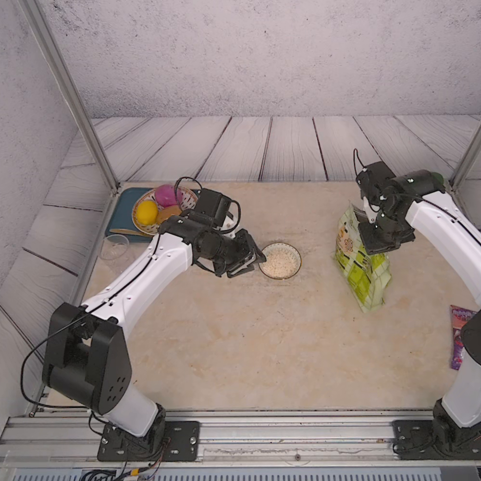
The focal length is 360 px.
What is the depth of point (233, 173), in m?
1.25
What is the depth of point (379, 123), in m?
1.10
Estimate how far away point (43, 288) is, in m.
0.89
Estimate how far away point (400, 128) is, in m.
1.11
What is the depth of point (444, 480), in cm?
70.9
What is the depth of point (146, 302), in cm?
51.4
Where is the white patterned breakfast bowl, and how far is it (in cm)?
(283, 261), 98.0 cm
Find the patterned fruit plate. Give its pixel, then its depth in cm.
(189, 194), 116.2 cm
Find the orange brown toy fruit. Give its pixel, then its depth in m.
(166, 211), 1.087 m
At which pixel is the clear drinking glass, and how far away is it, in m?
(112, 246), 1.030 m
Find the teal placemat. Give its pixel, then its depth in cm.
(120, 217), 113.7 cm
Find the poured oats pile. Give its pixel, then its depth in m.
(284, 261), 0.981 m
